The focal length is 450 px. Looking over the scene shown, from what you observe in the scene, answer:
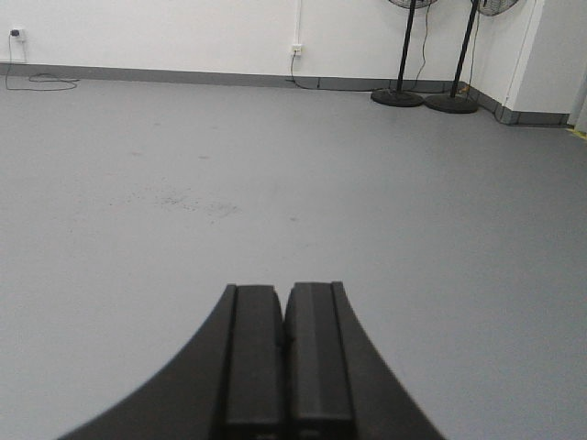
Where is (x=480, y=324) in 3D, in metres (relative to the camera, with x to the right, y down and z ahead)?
(0.592, 0.373, 1.377)

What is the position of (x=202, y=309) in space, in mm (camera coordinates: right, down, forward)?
(-244, 326, 1369)

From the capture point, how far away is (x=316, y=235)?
1774 mm

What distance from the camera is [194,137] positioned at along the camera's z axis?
2.640 meters

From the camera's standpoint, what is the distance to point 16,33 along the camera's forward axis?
11.194 feet

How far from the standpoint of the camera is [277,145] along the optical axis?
258.7 cm

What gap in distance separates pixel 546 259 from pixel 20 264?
186.1 centimetres

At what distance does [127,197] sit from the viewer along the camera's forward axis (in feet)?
6.449

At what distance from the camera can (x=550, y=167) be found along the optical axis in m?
2.512

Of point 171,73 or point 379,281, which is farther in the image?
point 171,73

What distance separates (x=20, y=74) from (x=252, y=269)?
3.080m

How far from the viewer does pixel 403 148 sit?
2.648 meters

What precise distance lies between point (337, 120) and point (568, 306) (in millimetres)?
1874

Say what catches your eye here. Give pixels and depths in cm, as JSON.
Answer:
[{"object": "grey baseboard", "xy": [184, 74], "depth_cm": 364.3}]

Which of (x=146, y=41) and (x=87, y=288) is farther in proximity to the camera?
(x=146, y=41)

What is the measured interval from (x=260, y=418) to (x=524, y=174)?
2.640 meters

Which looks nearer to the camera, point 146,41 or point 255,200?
point 255,200

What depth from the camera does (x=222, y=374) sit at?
0.103 m
